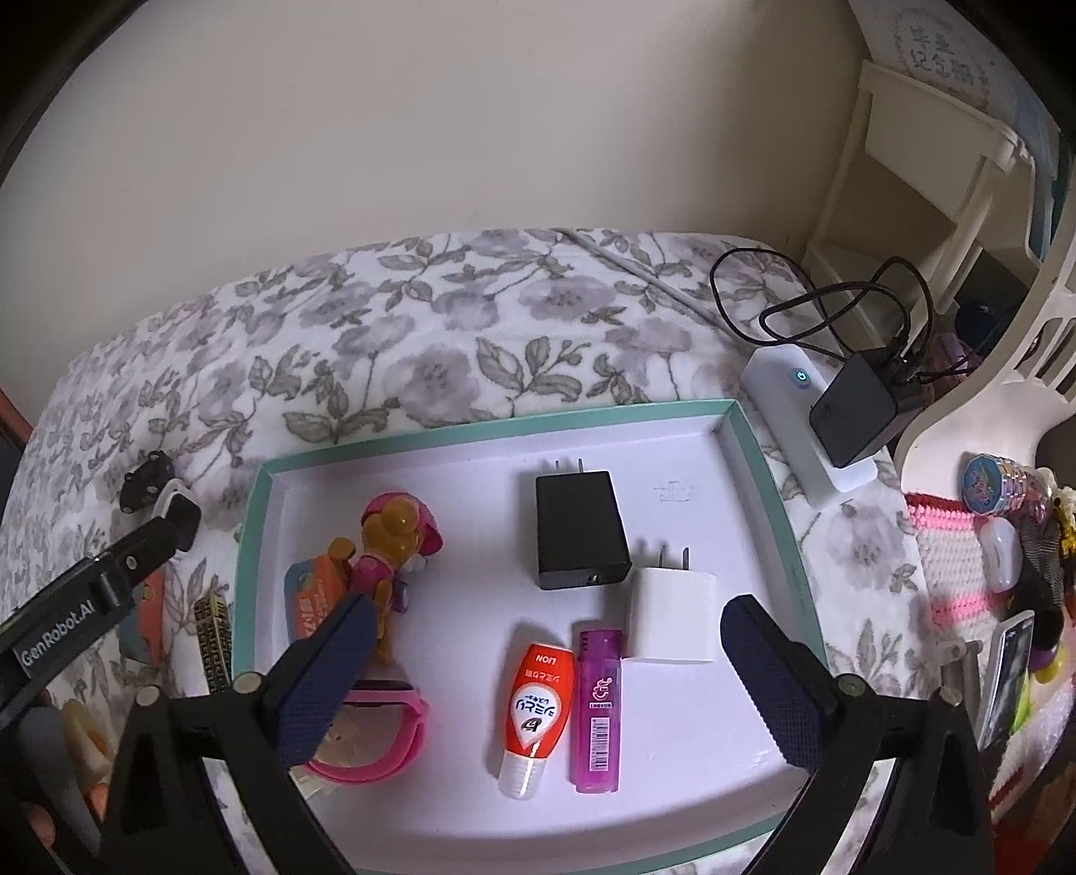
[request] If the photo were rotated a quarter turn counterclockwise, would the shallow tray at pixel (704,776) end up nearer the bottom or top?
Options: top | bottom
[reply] top
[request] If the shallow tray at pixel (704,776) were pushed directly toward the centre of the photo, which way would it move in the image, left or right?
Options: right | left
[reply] left
